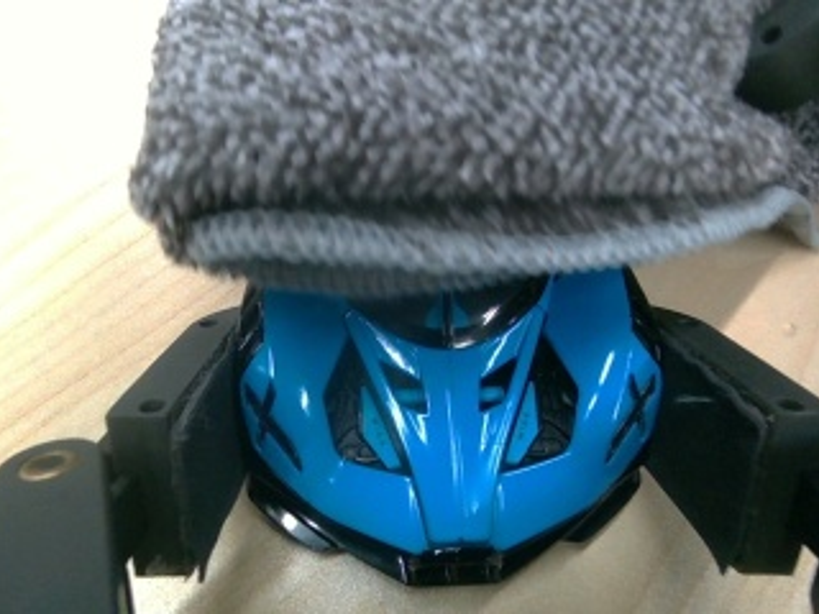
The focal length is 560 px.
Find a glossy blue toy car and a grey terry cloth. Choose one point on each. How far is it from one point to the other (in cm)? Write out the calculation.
Glossy blue toy car: pixel (451, 408), depth ≈ 7.6 cm
Grey terry cloth: pixel (403, 147), depth ≈ 6.8 cm
Difference across the image ≈ 3.4 cm
Depth difference = 7.6 - 6.8 = 0.8 cm
Total distance = √(difference across the image² + depth difference²) = √(3.4² + 0.8²) = 3.5 cm
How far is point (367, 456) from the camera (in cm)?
7.6
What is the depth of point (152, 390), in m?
0.068
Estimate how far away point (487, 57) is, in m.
0.075
